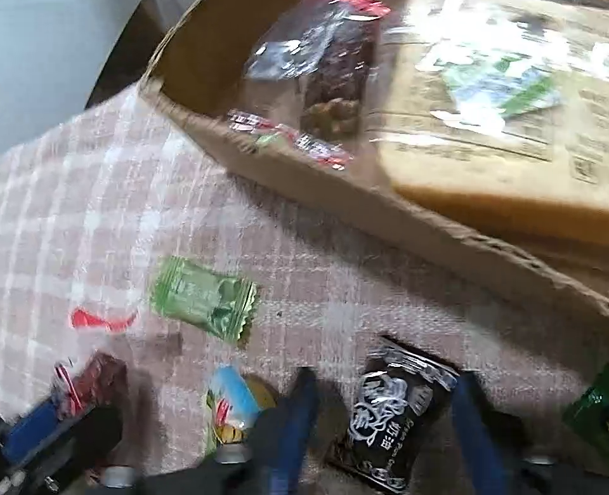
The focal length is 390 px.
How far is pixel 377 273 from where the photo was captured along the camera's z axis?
13.7 cm

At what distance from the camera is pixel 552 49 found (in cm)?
8.7

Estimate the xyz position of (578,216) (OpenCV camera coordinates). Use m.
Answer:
(0.068, -0.009, 0.081)

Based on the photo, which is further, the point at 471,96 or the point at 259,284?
the point at 259,284

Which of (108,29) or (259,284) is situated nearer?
(259,284)

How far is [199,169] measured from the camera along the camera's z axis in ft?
0.585

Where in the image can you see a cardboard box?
(380, 210)

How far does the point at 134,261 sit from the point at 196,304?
48 mm

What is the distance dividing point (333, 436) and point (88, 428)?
9.1 centimetres

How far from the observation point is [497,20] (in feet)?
0.312

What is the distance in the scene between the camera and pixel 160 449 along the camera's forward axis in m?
0.148

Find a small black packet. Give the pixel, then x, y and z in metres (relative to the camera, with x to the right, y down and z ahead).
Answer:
[389, 426], at (0.025, 0.056, 0.112)

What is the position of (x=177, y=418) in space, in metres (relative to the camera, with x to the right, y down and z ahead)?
(-0.056, 0.070, 0.149)

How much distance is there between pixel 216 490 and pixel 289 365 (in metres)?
0.074

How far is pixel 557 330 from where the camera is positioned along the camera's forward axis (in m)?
0.109

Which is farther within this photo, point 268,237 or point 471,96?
point 268,237

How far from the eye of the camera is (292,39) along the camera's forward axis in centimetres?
14.2

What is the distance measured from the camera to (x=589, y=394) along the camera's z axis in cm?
9.6
